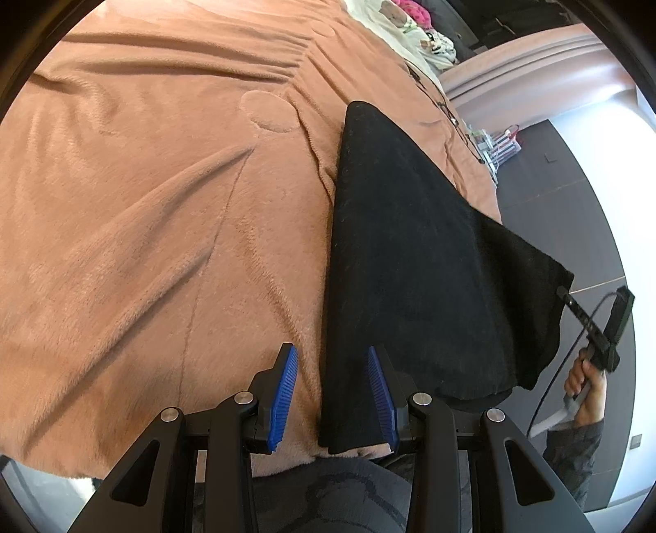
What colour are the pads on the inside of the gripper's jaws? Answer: The pads are blue.
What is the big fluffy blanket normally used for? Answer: It is normally used to keep someone warm, such as in bed.
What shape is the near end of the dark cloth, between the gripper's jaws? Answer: Its near end is a roughly straight edge with a pointed corner at the left.
I need to know if the orange blanket at (164, 205) is closer than 23 cm to the camera. Write 1 for yes and 0 for no. Answer: 1
